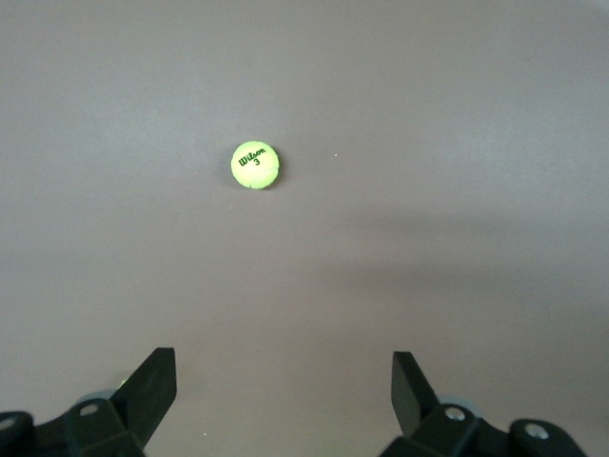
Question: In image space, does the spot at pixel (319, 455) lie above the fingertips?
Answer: no

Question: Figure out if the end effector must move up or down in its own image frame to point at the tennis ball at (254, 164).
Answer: up

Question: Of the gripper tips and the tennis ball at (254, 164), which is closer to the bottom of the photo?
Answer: the gripper tips

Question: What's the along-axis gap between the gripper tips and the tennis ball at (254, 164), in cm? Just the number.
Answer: 36.0

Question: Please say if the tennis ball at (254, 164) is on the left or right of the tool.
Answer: left

